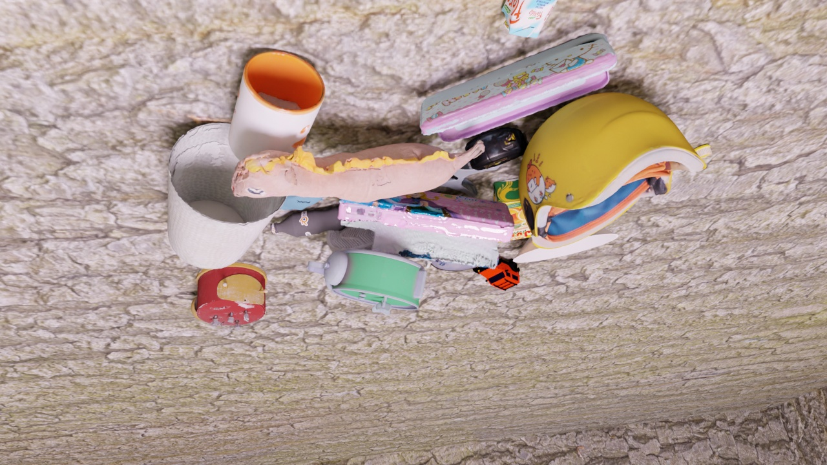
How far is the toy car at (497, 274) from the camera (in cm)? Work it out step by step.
Edges: (473, 269), (519, 282)
Physical size ≈ 8.8 cm
Apparent size = √((519 − 473)² + (282 − 269)²) = 48 px
Focal length ≈ 590 px
Depth = focal length × physical size ÷ apparent size = 590 × 8.8 ÷ 48 = 108.2 cm
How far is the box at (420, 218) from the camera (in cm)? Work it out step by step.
Edges: (338, 209), (511, 238)
Physical size ≈ 24.0 cm
Apparent size = √((511 − 338)² + (238 − 209)²) = 175 px
Depth = focal length × physical size ÷ apparent size = 590 × 24.0 ÷ 175 = 80.9 cm
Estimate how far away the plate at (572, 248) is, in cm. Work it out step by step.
Edges: (521, 247), (615, 239)
Physical size ≈ 15.8 cm
Apparent size = √((615 − 521)² + (247 − 239)²) = 94 px
Depth = focal length × physical size ÷ apparent size = 590 × 15.8 ÷ 94 = 99.2 cm
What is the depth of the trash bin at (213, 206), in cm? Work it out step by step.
Edges: (220, 122), (220, 268)
Physical size ≈ 17.9 cm
Apparent size = 268 − 122 = 146 px
Depth = focal length × physical size ÷ apparent size = 590 × 17.9 ÷ 146 = 72.3 cm
